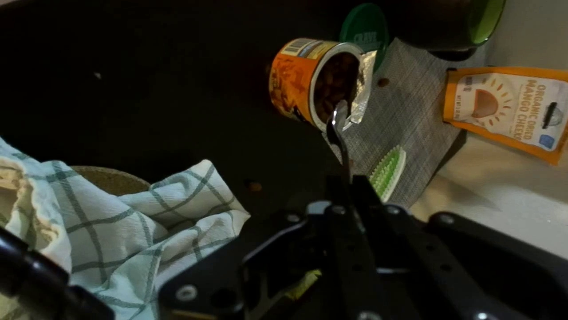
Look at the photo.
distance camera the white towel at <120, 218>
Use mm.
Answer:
Approximately 231 mm.
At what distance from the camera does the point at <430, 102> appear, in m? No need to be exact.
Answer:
0.55 m from the camera.
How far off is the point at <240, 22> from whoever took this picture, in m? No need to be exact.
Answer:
Roughly 0.29 m.
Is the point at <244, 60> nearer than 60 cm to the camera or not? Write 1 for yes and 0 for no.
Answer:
1
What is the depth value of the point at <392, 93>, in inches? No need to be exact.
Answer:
Somewhere near 19 in.
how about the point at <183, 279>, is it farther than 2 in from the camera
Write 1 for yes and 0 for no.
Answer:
1
